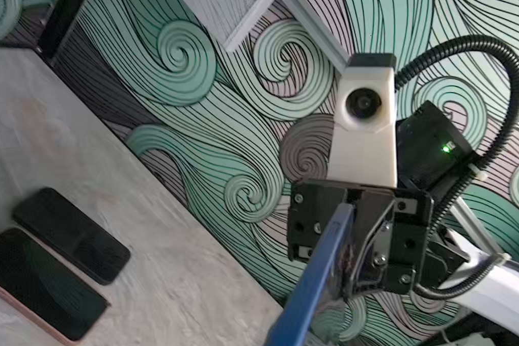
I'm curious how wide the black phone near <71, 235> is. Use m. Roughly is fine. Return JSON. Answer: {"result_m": 0.07}
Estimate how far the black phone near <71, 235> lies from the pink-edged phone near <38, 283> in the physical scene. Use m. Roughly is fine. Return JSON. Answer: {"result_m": 0.08}
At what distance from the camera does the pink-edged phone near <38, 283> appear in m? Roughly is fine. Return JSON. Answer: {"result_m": 0.40}
